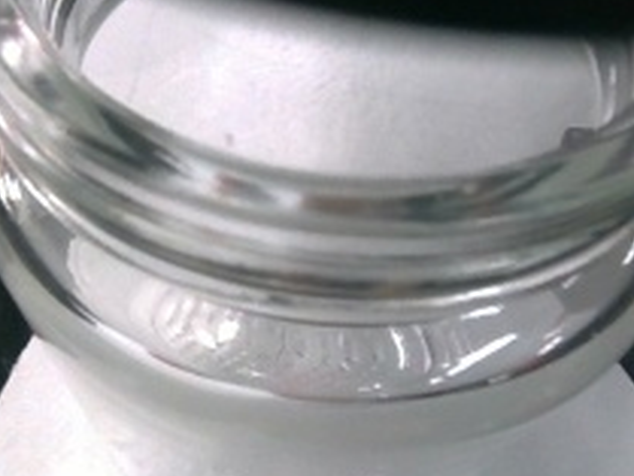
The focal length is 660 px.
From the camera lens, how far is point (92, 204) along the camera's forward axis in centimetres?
7.9

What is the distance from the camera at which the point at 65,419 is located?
0.178 meters

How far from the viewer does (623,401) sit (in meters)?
0.211

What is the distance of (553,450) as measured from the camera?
7.80 inches

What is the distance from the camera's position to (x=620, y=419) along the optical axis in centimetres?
20.7

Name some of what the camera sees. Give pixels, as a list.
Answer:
- clear glass jar [347,238]
